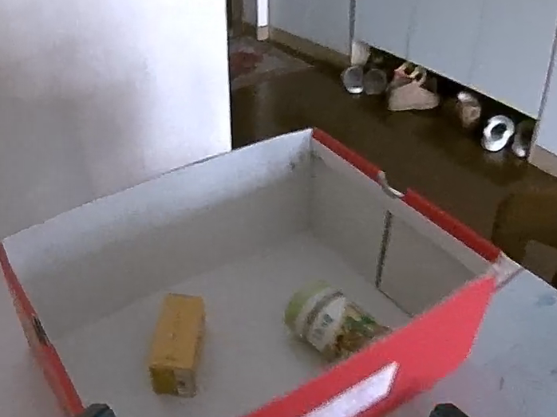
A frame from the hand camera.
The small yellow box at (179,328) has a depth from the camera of 41.0 cm.
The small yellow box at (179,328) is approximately 3.5 cm in width.
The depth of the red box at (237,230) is 49.7 cm.
